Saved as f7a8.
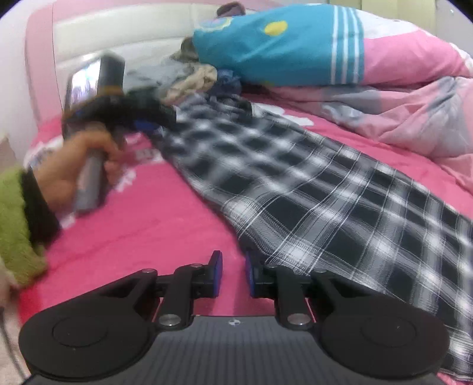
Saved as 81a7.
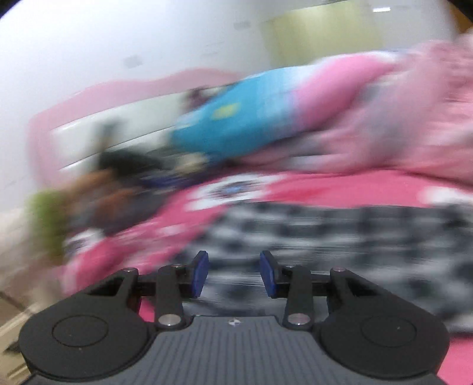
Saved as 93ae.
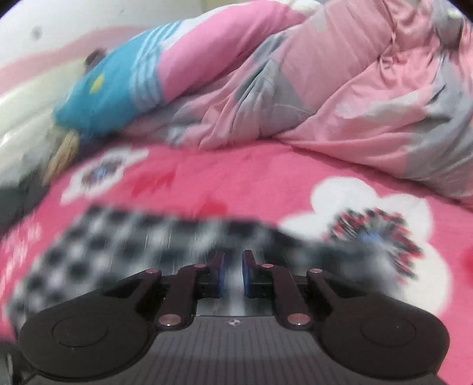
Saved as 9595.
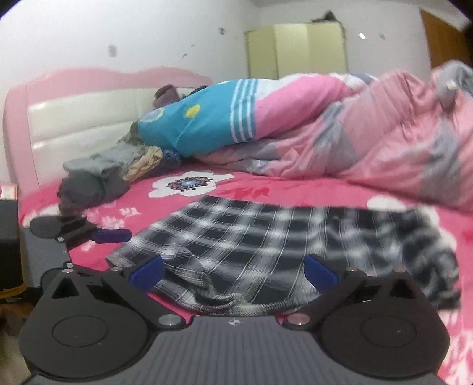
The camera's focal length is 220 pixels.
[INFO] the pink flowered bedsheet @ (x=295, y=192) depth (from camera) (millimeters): 524
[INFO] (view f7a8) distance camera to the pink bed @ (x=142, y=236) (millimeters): 201
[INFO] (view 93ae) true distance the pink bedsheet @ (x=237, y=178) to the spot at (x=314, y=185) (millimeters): 125
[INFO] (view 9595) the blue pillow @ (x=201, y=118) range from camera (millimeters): 680
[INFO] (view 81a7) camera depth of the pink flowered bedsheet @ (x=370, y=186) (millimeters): 430
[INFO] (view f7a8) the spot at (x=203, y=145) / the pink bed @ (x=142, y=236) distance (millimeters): 170
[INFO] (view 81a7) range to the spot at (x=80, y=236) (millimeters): 552
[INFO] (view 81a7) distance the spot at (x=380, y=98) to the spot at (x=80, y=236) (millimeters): 943
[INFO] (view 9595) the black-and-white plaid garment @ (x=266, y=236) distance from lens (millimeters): 336
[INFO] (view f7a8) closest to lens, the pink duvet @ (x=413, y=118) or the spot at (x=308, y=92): pink duvet @ (x=413, y=118)
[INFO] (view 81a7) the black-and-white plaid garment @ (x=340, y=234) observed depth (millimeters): 305
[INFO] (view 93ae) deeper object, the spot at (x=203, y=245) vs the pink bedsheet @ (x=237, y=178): pink bedsheet @ (x=237, y=178)
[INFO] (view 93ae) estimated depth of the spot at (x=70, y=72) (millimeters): 741
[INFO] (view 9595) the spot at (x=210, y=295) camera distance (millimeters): 217
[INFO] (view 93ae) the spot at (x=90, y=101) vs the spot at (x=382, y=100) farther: spot at (x=90, y=101)
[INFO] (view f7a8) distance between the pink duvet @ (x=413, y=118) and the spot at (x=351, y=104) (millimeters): 145
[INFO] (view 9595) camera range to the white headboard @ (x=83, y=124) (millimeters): 839
